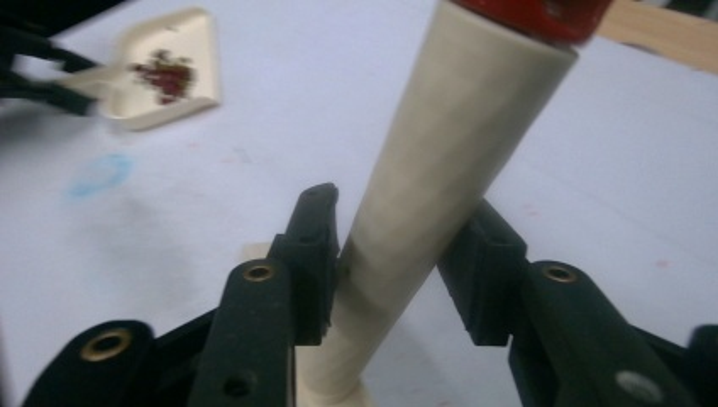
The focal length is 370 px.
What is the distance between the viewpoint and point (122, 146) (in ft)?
1.100

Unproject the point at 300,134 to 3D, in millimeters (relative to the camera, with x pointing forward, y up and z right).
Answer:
(306, 57, -48)

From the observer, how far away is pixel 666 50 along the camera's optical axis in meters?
0.316

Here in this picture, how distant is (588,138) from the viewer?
0.852 feet

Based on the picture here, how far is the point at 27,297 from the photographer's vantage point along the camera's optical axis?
0.854ft

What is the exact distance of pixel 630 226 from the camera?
22.0 centimetres

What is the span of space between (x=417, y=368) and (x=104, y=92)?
405mm

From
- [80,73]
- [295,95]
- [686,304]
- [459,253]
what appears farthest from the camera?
[80,73]

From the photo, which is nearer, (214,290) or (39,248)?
(214,290)

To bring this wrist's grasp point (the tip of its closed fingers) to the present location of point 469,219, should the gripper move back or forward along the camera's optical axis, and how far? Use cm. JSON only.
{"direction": "back", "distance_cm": 3.1}

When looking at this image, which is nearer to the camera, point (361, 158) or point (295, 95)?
point (361, 158)

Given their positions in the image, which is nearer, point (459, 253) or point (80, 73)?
point (459, 253)

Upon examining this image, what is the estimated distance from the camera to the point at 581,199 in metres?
0.235

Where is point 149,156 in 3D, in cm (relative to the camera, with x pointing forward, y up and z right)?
(32.2, 4.1, -18.3)

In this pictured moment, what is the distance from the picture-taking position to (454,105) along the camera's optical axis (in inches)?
2.41

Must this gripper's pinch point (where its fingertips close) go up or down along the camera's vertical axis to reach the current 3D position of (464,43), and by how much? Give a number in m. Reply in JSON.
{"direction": "up", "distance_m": 0.031}

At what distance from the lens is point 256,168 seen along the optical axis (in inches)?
11.55

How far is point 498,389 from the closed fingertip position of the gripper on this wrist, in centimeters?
13.1

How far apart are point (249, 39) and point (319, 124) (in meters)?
0.168

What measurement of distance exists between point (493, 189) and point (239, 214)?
18.1 centimetres

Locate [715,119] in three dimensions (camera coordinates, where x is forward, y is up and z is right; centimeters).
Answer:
(25.1, 5.7, 24.5)

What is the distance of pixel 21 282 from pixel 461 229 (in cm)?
33.3

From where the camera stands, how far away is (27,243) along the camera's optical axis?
0.288m

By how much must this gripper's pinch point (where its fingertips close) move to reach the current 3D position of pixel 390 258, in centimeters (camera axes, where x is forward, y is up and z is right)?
(-2.8, -0.6, -0.2)

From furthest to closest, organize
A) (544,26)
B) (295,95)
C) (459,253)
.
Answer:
(295,95) > (459,253) > (544,26)

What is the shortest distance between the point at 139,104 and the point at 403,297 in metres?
0.377

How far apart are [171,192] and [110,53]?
10.54 inches
